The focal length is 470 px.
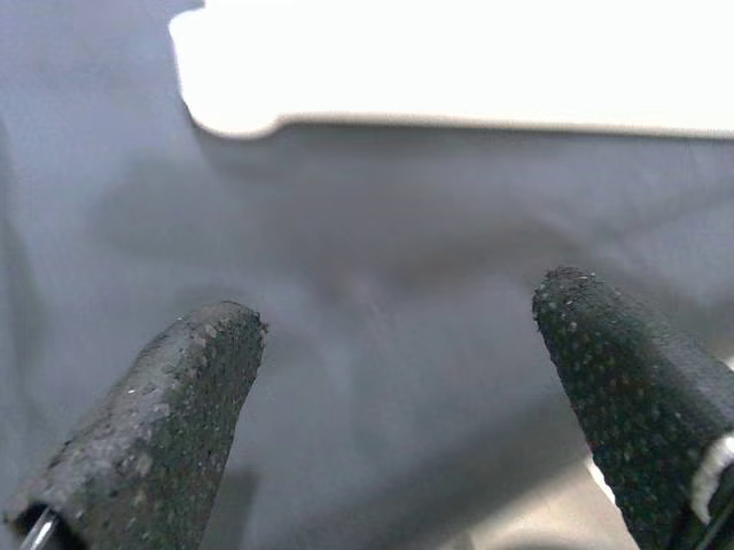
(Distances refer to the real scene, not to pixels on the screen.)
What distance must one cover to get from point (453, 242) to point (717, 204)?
188 mm

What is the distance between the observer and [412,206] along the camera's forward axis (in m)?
0.27

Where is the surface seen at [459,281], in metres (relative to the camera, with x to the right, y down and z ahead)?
(0.048, 0.004, 0.252)

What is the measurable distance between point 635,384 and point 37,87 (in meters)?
0.34

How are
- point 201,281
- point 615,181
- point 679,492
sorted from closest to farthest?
point 679,492 < point 201,281 < point 615,181

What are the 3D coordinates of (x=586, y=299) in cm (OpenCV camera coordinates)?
(4.1, 0.5, 8.7)

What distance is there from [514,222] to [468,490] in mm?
152

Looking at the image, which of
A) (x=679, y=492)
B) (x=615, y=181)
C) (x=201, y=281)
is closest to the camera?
(x=679, y=492)

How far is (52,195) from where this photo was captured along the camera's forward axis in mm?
241

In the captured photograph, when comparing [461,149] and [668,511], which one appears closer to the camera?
[668,511]

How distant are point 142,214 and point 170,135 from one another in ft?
0.18

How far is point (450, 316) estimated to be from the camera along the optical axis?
0.24m

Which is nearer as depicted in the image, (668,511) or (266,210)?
(668,511)

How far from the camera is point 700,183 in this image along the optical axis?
1.016 ft

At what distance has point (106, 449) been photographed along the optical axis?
56 millimetres

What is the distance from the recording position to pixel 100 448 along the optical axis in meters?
0.06

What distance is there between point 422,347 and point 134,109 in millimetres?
217

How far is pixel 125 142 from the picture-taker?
0.26 metres

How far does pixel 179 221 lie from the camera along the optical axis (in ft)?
0.80

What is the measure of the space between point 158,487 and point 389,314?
17.8 centimetres

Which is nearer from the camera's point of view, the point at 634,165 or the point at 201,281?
the point at 201,281

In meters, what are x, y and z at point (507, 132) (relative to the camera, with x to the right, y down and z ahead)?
(0.090, -0.093, 0.304)

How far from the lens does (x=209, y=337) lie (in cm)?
7.8
